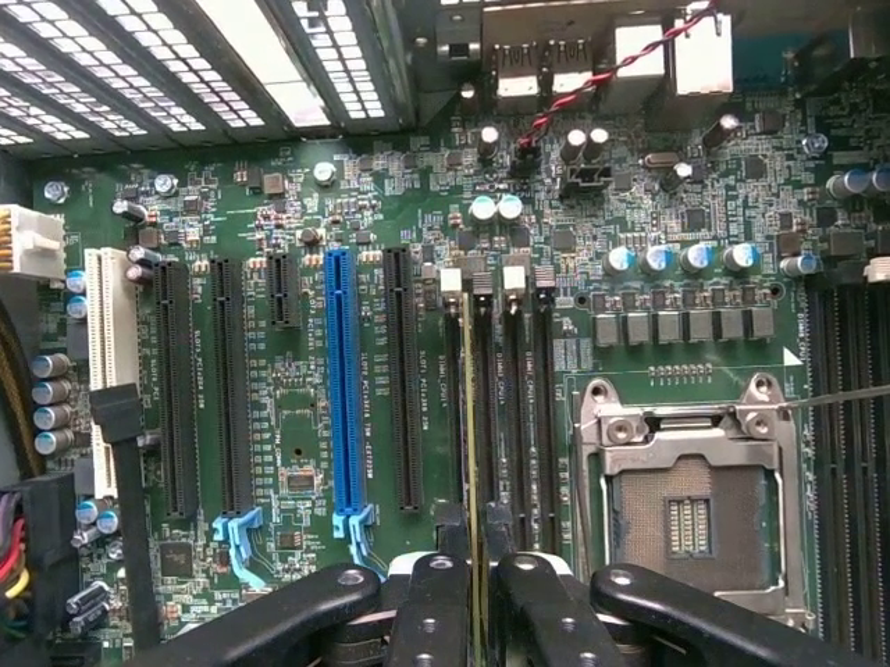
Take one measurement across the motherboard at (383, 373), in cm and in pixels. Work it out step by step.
Physical size ~ 28.2 cm
Opposite edges: (69, 379), (869, 366)
Size in pixels = sqrt((869 - 69)**2 + (379 - 366)**2) = 800 px
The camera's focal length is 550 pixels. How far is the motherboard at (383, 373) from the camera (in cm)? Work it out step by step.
Distance from the camera = focal length * physical size / size in pixels = 550 * 28.2 / 800 = 19.4 cm
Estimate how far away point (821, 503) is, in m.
0.185
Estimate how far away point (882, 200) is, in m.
0.186
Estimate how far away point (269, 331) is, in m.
0.196
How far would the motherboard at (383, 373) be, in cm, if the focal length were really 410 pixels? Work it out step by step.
Distance from the camera = focal length * physical size / size in pixels = 410 * 28.2 / 800 = 14.5 cm
